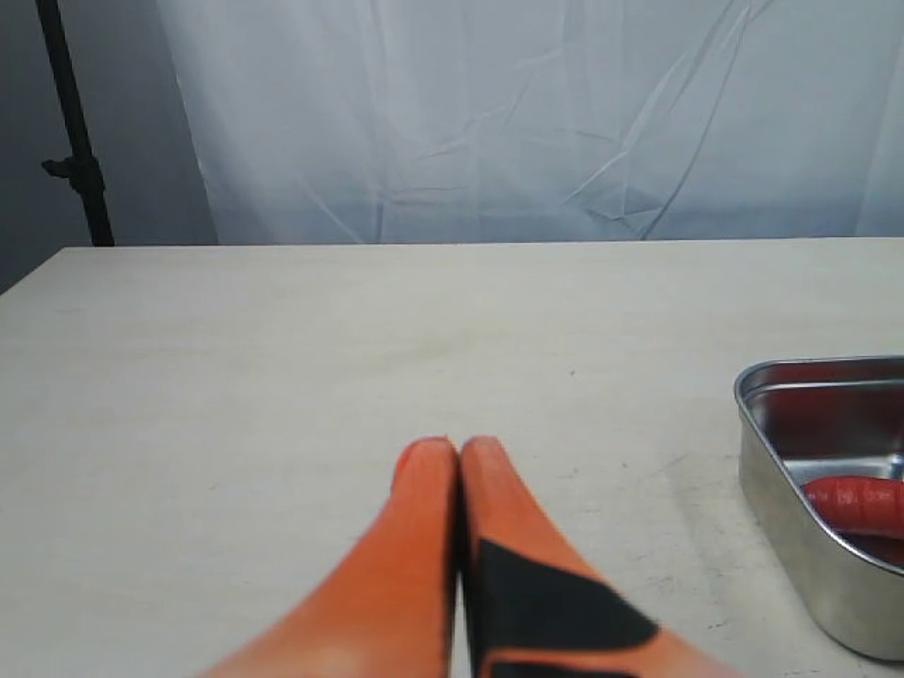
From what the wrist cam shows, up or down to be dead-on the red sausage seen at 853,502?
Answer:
Head down to aim at the red sausage seen at 853,502.
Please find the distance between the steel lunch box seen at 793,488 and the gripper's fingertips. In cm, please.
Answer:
22.8 cm in a straight line.
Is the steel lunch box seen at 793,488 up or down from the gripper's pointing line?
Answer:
In the tool frame, the vertical direction toward the steel lunch box seen at 793,488 is down.
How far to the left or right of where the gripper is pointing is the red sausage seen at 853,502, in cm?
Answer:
Something like 19.7 cm right.
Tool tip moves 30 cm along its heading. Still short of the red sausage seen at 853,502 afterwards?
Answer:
no
